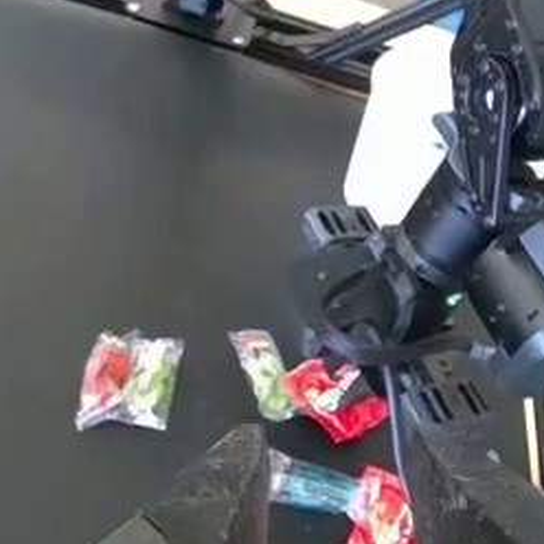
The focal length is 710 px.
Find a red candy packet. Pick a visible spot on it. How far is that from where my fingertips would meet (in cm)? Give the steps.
Where the fingertips would meet: at (346, 463), depth ≈ 11.0 cm
Red candy packet: at (336, 400), depth ≈ 48.9 cm
Ahead = object depth - fingertip depth = 48.9 - 11.0 = 37.9 cm
Right of the fingertips ≈ 2.8 cm
Down from the fingertips ≈ 2.3 cm
Straight-line distance = √(ahead² + right² + down²) = √(37.9² + 2.8² + 2.3²) = 38.1 cm
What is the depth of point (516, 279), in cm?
34.0
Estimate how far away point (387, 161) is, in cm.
57.9
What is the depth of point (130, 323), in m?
0.515
